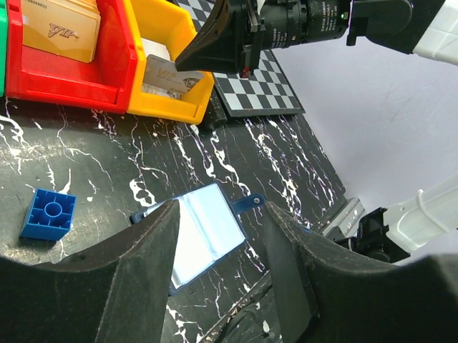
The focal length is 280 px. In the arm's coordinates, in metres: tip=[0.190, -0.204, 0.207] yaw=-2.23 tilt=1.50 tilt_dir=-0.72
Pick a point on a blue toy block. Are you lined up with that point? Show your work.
Blue toy block: pixel (48, 219)
Going straight down, the gripper lands at: (91, 277)
Error right in the image ≈ -0.057 m
Error up in the image ≈ 0.031 m
Image right, in the arm's axes = (cos(yaw), sin(yaw)) = (cos(-2.23), sin(-2.23)) = (-0.612, -0.790)
Image up, in the arm's axes = (-sin(yaw), cos(yaw)) = (0.790, -0.612)
Move = error right × image right + error up × image up = -0.057 × (-0.612, -0.790) + 0.031 × (0.790, -0.612) = (0.059, 0.026) m
Target = tip + move = (0.190, -0.204) + (0.059, 0.026) = (0.249, -0.178) m
Length of the move = √(0.059² + 0.026²) = 0.064 m
Lined up (within 0.02 m)? 0.064 ≥ 0.02, so no
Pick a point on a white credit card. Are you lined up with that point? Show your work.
White credit card: pixel (161, 74)
Going straight down, the gripper lands at: (91, 277)
Error right in the image ≈ 0.007 m
Error up in the image ≈ 0.261 m
Image right, in the arm's axes = (cos(yaw), sin(yaw)) = (cos(-2.23), sin(-2.23)) = (-0.612, -0.790)
Image up, in the arm's axes = (-sin(yaw), cos(yaw)) = (0.790, -0.612)
Move = error right × image right + error up × image up = 0.007 × (-0.612, -0.790) + 0.261 × (0.790, -0.612) = (0.202, -0.165) m
Target = tip + move = (0.190, -0.204) + (0.202, -0.165) = (0.392, -0.369) m
Length of the move = √(0.202² + (-0.165)²) = 0.261 m
Lined up (within 0.02 m)? 0.261 ≥ 0.02, so no
